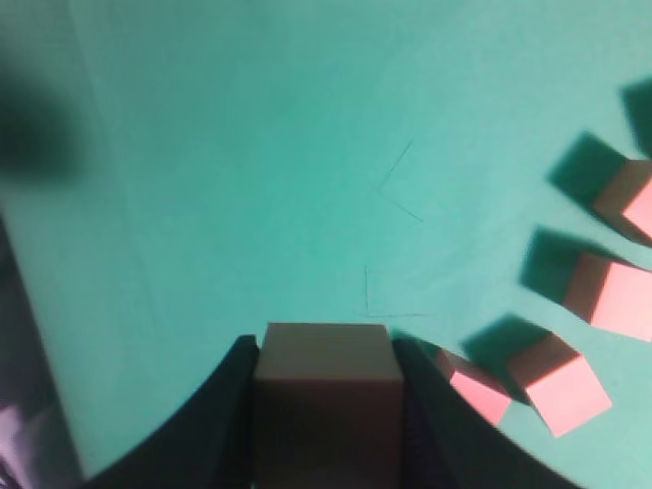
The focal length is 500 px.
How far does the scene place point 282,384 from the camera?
0.321 ft

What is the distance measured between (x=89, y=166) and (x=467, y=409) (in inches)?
8.97

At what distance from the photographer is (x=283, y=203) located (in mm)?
253

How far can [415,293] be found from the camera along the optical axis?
0.26 meters

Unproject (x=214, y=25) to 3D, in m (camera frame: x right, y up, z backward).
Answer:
(-0.055, 0.096, -0.242)

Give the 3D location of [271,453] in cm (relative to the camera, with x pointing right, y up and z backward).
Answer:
(-1.1, -4.5, -10.0)

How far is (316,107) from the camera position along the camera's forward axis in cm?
24.6

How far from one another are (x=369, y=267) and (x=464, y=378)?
69mm

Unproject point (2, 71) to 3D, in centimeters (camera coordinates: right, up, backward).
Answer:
(-16.0, 7.6, -24.7)

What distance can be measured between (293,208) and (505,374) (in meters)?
0.14

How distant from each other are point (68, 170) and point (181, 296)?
8.5 cm

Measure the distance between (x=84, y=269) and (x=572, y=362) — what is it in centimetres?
24.3

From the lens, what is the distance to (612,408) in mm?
265

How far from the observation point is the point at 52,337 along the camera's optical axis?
265 mm

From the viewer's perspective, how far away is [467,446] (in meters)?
0.07

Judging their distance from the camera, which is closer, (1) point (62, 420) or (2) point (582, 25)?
(2) point (582, 25)

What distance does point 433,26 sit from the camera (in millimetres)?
240

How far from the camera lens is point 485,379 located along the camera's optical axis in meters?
0.25

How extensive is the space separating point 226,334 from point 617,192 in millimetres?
206
